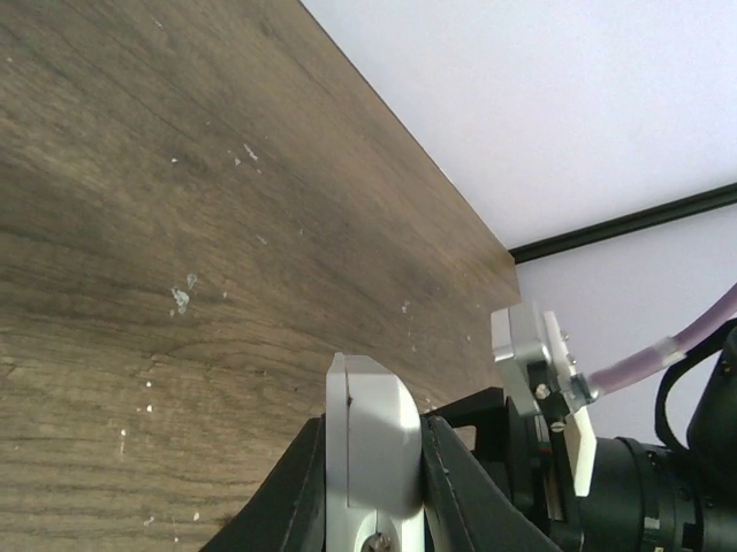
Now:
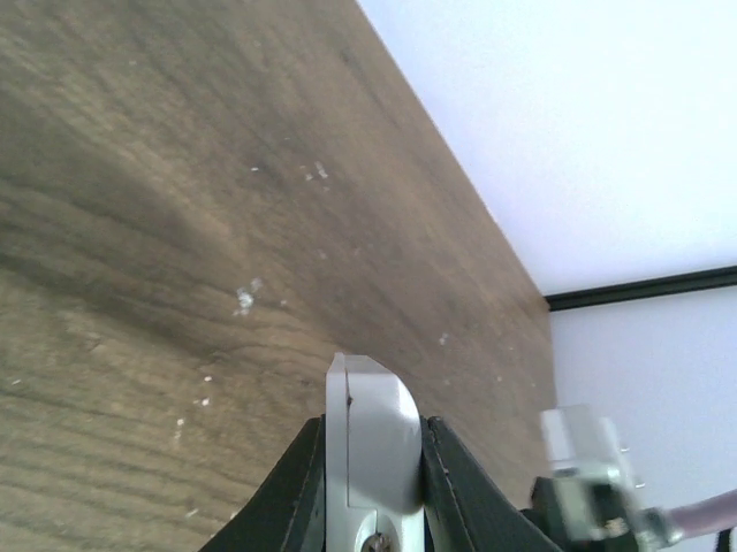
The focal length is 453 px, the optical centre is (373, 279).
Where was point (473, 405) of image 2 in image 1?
[444, 367]
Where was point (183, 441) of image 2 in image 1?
[129, 451]
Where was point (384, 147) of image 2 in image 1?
[319, 120]
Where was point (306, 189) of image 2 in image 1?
[236, 174]
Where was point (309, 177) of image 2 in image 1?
[237, 161]
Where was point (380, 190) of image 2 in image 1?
[319, 165]
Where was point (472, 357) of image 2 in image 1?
[438, 320]
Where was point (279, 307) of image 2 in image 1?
[220, 300]
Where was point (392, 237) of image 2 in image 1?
[338, 212]
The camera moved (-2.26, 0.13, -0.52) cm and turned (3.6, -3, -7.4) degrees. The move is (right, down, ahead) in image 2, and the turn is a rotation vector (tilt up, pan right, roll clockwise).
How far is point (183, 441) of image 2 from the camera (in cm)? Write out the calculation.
In image 1: (129, 451)
Lens distortion: small
Without the rotation = (129, 451) rotated by (-3.6, 3, 7.4) degrees = (132, 447)
Parallax in x = 132 − 183 = -51 px
Pixels from centre = 132 − 373 = -241 px
Depth = (focal length × move right − pixels from centre × move ahead) / parallax = (453 × (-2.26) − (-241) × (-0.52)) / (-51) = (-1023.78 − 125.32) / (-51) = -1149.1 / (-51) = 22.5 cm
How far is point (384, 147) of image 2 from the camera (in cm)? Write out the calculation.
In image 1: (319, 120)
Lens distortion: small
Without the rotation = (319, 120) rotated by (-3.6, 3, 7.4) degrees = (362, 148)
Parallax in x = 362 − 384 = -22 px
Pixels from centre = 362 − 373 = -11 px
Depth = (focal length × move right − pixels from centre × move ahead) / parallax = (453 × (-2.26) − (-11) × (-0.52)) / (-22) = (-1023.78 − 5.72) / (-22) = -1029.5 / (-22) = 46.8 cm
